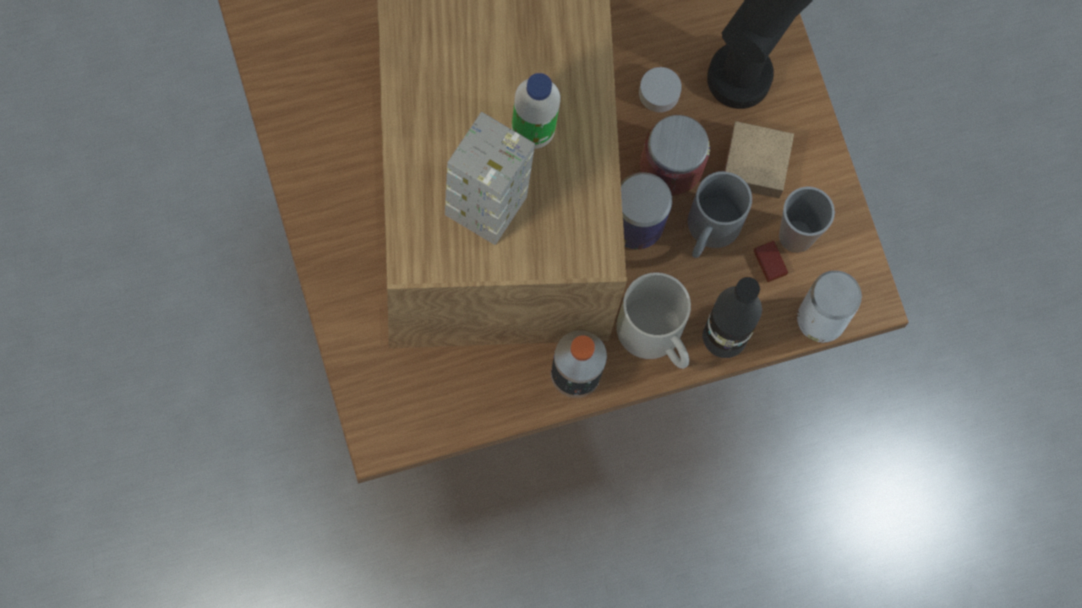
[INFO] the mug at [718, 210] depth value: 3.4 metres.
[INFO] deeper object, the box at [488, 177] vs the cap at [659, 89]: The cap.
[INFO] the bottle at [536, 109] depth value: 3.0 metres.
